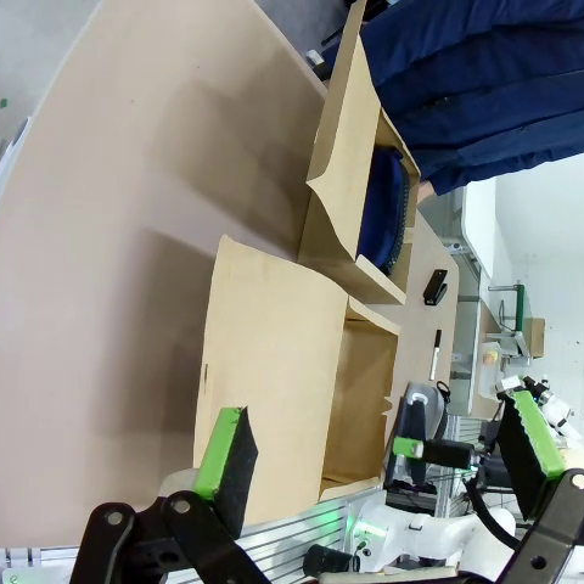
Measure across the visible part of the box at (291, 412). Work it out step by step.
True span ≈ 24.4 cm
Opposite edges: (280, 517), (308, 269)
Apparent span = √((308 - 280)² + (517 - 269)²) = 250 px
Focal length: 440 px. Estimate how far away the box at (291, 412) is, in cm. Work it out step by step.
Depth = focal length × true span / apparent span = 440 × 24.4 / 250 = 42.9 cm
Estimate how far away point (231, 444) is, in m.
0.12
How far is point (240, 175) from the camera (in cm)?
46.3
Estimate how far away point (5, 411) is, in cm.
23.8
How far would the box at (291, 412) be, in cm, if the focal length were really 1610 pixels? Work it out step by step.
Depth = focal length × true span / apparent span = 1610 × 24.4 / 250 = 157.1 cm
